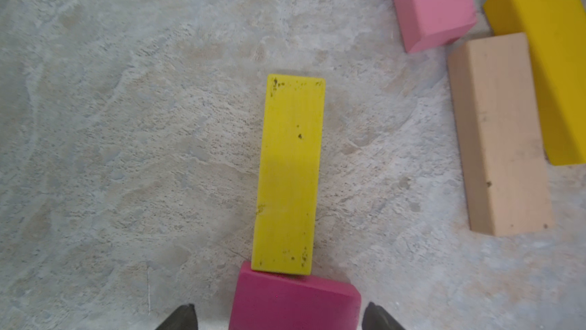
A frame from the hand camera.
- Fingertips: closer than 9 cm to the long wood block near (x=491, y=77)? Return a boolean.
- false
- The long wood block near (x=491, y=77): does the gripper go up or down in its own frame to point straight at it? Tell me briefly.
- It's up.
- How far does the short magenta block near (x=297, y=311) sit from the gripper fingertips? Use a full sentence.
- The short magenta block near (x=297, y=311) sits 0.9 cm from the gripper's fingertips.
